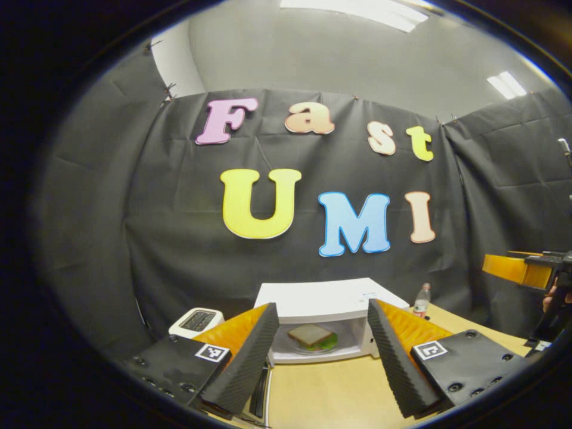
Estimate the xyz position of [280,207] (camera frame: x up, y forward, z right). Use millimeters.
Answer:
(36, 810, -22)

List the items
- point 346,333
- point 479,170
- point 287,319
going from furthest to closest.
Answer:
point 479,170 > point 346,333 > point 287,319

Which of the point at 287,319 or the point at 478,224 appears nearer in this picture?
the point at 287,319

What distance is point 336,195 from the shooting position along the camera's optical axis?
0.860m

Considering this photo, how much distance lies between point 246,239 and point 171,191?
1.428 ft

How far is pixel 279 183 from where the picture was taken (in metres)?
0.830

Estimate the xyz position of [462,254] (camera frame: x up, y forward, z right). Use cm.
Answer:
(-28.3, 76.4, 105.8)

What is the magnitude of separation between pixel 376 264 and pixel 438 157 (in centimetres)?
94.2

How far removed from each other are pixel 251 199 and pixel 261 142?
0.320 meters

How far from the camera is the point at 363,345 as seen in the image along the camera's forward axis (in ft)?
1.403

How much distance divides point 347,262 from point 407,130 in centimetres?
102.4

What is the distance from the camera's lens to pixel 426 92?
1.275 metres

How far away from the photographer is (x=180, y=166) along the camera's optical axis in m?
0.780

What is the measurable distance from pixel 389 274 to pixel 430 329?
0.894 m

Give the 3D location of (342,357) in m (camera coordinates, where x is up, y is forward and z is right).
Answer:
(-0.537, 0.435, 0.154)

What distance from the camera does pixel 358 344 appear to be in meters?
0.462

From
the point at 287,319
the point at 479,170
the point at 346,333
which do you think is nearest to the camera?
the point at 287,319

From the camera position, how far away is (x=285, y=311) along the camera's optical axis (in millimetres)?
436

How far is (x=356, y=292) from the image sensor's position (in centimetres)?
53.4

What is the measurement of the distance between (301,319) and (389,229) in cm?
68.5

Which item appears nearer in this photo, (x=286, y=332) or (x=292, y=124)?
(x=286, y=332)

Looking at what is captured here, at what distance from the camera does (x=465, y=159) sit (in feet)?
2.599
